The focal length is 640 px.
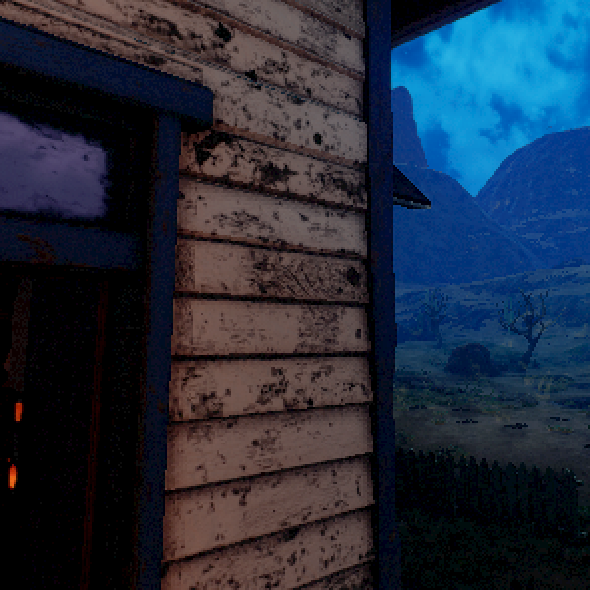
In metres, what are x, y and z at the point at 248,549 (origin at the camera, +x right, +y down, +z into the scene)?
(-0.14, 0.88, 2.42)

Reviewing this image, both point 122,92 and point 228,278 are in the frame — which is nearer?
point 122,92

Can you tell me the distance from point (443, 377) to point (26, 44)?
40944 millimetres

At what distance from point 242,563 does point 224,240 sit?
3.74ft

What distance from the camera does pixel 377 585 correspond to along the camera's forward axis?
2771 mm

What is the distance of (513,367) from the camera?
49.5m

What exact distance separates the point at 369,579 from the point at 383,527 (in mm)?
206

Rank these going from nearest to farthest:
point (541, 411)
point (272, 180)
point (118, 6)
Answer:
point (118, 6) → point (272, 180) → point (541, 411)

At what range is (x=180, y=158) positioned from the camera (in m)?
2.30

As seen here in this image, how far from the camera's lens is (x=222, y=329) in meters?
2.38

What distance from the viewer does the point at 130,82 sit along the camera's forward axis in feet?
6.75

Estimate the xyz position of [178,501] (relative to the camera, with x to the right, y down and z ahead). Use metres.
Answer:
(-0.36, 0.66, 2.26)

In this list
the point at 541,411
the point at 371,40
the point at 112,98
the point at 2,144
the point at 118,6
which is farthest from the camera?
the point at 541,411

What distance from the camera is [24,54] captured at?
1.86m

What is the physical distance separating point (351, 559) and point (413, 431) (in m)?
16.3

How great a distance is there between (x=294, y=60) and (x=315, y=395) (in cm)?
142

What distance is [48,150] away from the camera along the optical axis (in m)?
5.98

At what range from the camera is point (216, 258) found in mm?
2390

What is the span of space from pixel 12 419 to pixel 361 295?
3879mm

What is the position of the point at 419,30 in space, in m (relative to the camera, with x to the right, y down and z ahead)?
(0.79, -1.68, 3.82)

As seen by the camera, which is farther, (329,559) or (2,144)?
(2,144)

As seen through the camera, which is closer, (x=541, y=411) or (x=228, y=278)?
(x=228, y=278)

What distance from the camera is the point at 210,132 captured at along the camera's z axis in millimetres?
2406
